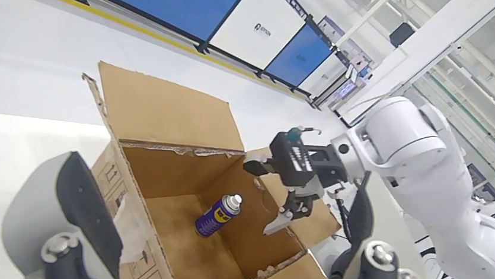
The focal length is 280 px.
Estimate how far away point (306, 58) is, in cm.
461.8
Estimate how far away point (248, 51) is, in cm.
375.8
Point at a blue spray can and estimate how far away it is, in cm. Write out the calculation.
Pixel: (225, 209)
Opposite edges: (197, 232), (241, 197)
Apparent size = √((241 - 197)² + (232 - 197)²) = 56 px
True size ≈ 11.6 cm
Distance = focal length × true size / apparent size = 280 × 11.6 / 56 = 58.0 cm
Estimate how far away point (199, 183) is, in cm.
61.1
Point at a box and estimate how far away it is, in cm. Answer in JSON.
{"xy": [183, 166], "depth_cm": 50.3}
